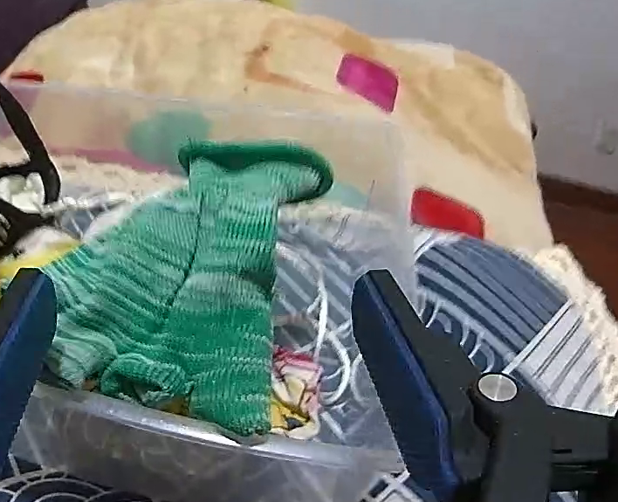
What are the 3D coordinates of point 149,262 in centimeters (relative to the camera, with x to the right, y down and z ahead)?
(-4.2, 0.4, 13.9)

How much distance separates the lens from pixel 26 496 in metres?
0.161

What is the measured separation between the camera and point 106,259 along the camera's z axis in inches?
5.57

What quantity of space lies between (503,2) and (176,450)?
1.520 meters

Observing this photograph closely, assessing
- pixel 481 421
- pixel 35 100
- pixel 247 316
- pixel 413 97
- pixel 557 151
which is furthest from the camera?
pixel 557 151

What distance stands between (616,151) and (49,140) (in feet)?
5.931

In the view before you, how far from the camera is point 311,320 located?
0.245m

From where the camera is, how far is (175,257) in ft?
0.460

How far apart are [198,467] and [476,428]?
0.093 metres

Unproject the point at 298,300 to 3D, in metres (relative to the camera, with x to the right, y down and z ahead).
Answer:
(-0.005, 0.023, 0.253)

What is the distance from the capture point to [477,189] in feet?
1.965

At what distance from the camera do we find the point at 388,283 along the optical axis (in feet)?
0.370

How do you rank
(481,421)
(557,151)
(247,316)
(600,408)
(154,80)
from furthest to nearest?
(557,151) > (154,80) > (600,408) > (247,316) > (481,421)

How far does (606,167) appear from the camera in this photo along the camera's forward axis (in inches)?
64.59

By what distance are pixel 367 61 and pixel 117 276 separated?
63.9 cm

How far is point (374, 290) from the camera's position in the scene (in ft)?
0.368

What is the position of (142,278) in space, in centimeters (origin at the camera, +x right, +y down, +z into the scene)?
(-4.3, 0.8, 13.7)

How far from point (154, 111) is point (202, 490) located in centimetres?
17.4

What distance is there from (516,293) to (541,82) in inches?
57.41

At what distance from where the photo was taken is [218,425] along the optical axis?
0.125 m

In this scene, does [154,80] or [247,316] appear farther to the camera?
[154,80]

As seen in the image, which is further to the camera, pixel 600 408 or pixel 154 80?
pixel 154 80

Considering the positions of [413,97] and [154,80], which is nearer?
[154,80]
